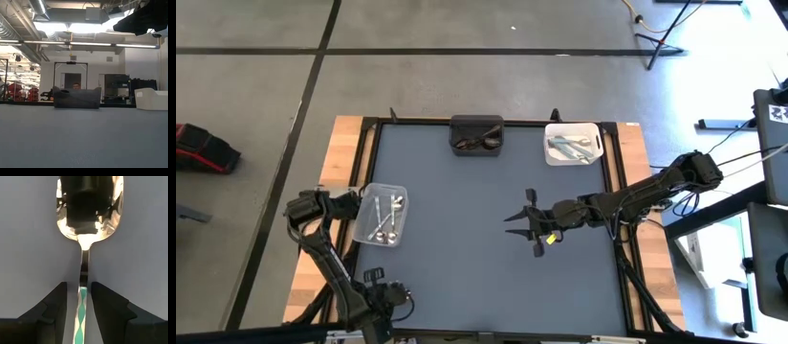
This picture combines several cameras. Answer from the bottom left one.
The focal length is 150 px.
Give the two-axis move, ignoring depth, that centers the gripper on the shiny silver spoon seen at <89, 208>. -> 0.3 cm to the right and 5.4 cm up.
